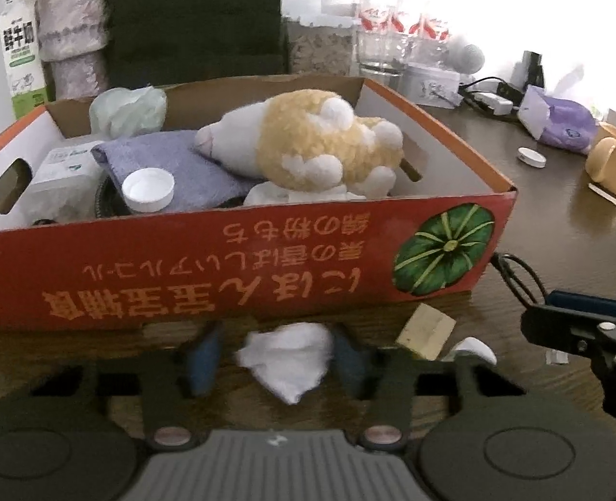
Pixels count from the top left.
Measured in 3D, the distance from point x=303, y=166 to point x=282, y=106 is 37mm.
Looking through the camera, point x=303, y=166 is about 187mm away.
The real-world distance between point x=363, y=53 and point x=569, y=131 is approximately 362mm.
Of point x=569, y=131 and point x=488, y=52, the one in front from the camera's view is point x=569, y=131.
The z-distance from the camera to point x=320, y=85 is 325mm.
Of point x=282, y=106 and point x=363, y=53, nearest the camera position is point x=282, y=106.
The camera sees point x=321, y=158 at a depth of 187mm.
Between point x=320, y=85 and point x=321, y=158, the distance is 178mm.
